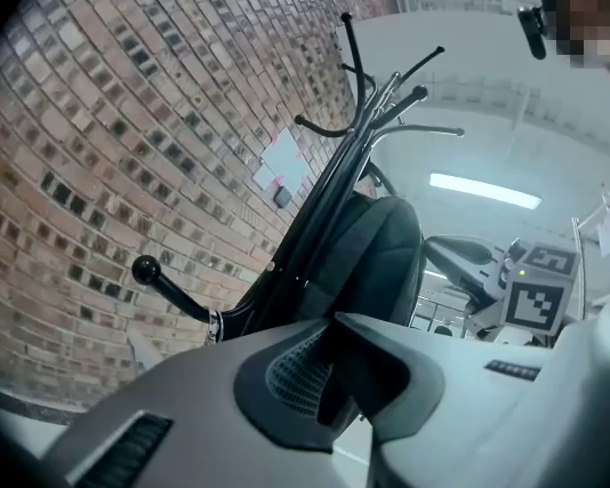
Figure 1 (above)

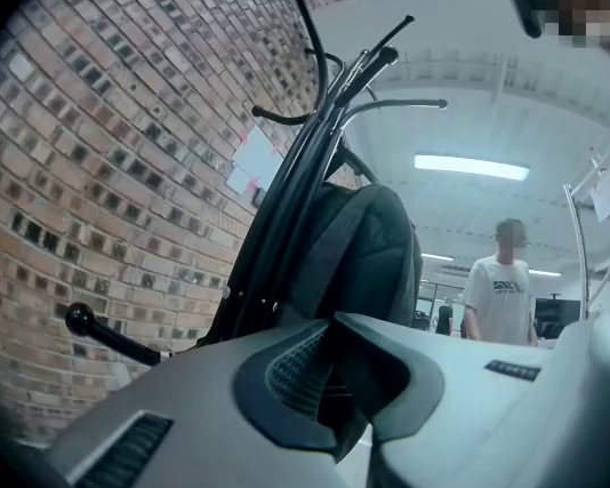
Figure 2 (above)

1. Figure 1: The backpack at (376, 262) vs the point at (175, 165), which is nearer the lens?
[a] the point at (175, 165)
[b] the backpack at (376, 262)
b
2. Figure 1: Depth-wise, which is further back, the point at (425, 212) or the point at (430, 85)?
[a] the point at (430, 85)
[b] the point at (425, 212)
b
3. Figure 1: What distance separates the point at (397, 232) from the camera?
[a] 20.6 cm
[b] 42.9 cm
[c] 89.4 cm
a
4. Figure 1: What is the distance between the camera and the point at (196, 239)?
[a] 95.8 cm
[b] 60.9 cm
b
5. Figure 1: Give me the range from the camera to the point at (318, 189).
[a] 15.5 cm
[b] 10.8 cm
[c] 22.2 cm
c
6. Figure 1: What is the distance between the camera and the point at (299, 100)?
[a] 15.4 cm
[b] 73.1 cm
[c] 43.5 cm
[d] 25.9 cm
b
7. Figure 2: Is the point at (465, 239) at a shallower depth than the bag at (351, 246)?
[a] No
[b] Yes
a
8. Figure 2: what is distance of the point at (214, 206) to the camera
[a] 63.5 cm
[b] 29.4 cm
a
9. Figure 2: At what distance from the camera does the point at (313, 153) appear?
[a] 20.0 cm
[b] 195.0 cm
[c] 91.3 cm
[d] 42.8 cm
a
